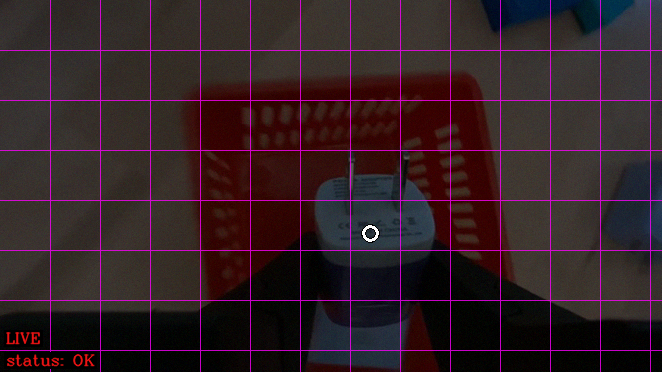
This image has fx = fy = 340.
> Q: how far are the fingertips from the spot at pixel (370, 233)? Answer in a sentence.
The fingertips are 3 cm from the spot at pixel (370, 233).
